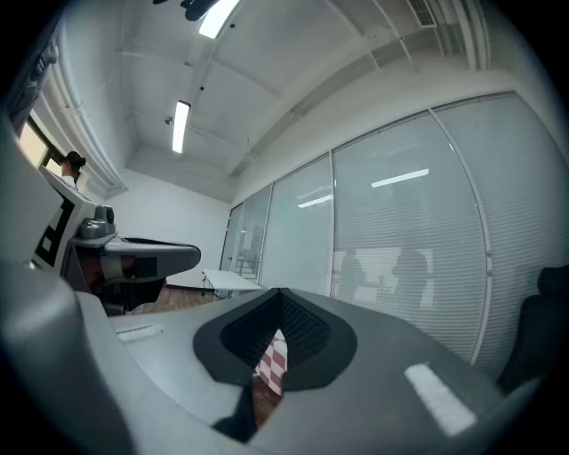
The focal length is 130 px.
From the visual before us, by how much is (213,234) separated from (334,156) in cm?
304.2

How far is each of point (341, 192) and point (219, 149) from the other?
2864 millimetres

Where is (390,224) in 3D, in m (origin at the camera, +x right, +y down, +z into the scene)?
(0.705, -0.003, 0.761)

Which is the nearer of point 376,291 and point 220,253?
point 376,291

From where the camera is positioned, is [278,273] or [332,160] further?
[278,273]

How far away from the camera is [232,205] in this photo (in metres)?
3.342

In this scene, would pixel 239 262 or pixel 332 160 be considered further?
pixel 239 262

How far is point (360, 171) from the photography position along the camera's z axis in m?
1.013

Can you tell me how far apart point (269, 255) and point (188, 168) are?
3155mm

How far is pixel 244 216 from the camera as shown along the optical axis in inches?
102.16

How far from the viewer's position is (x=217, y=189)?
3291 mm

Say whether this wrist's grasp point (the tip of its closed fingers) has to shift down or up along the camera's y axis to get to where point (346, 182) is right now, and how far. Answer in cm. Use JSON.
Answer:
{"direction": "up", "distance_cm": 42.6}

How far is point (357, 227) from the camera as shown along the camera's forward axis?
37.00 inches

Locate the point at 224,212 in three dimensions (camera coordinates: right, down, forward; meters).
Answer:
(-1.556, -0.313, 3.316)

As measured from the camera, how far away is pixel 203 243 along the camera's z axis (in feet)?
9.523

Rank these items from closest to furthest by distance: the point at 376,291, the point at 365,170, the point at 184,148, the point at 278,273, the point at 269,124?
the point at 376,291, the point at 365,170, the point at 278,273, the point at 269,124, the point at 184,148

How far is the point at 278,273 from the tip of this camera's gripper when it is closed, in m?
1.443

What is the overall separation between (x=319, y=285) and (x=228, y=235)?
2.576 m

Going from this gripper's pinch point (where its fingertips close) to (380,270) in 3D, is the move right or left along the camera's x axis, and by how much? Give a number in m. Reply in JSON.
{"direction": "right", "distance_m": 0.630}

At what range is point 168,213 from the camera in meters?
2.516

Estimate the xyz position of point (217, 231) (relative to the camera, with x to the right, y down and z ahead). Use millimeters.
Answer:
(-1668, 164, 3145)

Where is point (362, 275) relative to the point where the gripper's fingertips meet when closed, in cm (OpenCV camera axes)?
(54.5, 29.5, 72.1)

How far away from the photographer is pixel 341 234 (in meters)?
1.031

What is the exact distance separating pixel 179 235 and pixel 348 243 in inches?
130.38

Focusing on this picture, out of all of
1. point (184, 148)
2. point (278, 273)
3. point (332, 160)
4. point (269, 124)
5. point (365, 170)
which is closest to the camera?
point (365, 170)

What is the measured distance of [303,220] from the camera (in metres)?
1.384

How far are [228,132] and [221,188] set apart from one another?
155.8 centimetres
